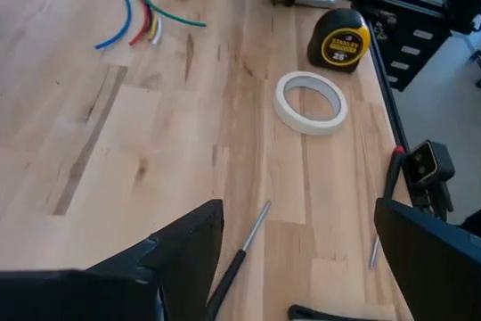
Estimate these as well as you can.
How much lateral travel brings the tool tip in line with the screwdriver near <218, 297>, in inches? Use signs: + is right. -2.2
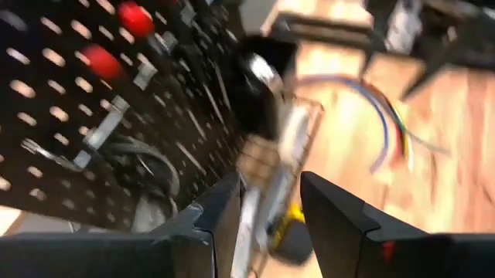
How much lateral travel brings the tool tip in line with the red end cap near <104, 62>, in inches? Use signs: + is right. -4.4
